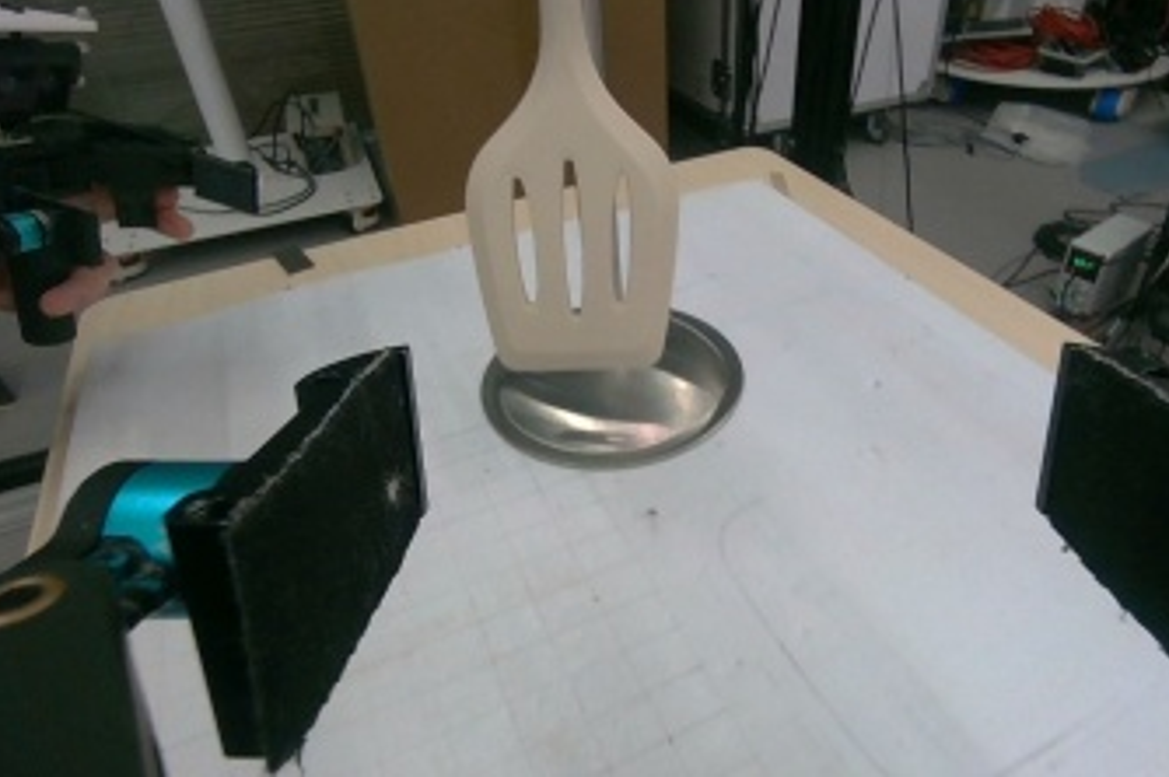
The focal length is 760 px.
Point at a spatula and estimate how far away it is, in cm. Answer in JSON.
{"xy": [565, 138], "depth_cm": 28.2}
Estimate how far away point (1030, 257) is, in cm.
183.6
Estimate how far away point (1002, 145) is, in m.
2.39
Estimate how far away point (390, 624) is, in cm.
30.9
